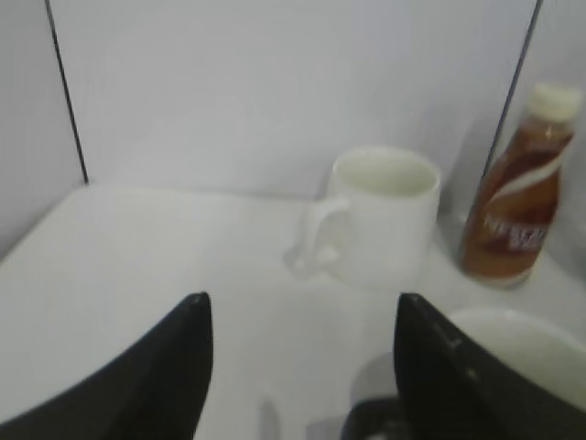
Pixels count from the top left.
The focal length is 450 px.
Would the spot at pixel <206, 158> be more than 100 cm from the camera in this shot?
No.
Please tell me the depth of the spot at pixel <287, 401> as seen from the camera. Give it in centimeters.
26.7 cm.
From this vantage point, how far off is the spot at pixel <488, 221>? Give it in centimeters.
33.5 cm.
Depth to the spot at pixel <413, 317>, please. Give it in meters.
0.103 m.
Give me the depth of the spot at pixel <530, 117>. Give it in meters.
0.299 m.
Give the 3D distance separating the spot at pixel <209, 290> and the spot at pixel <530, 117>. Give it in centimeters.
25.5 cm.
